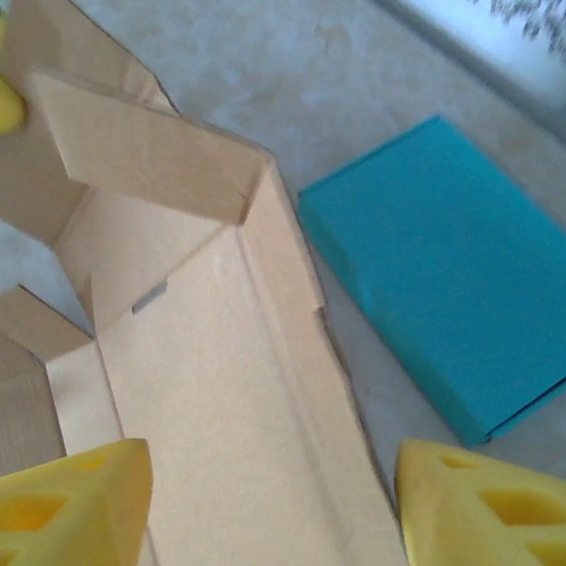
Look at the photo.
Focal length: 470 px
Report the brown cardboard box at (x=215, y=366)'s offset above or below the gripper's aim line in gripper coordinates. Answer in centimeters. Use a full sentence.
For the arm to point straight at the brown cardboard box at (x=215, y=366), its up/down shift in the end effector's frame is 2.5 centimeters down.
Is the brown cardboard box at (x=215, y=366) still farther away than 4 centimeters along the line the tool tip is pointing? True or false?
true
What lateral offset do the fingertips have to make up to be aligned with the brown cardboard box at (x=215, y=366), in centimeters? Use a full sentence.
Taken left-right from the claw, the brown cardboard box at (x=215, y=366) is located 2.0 centimeters to the left.
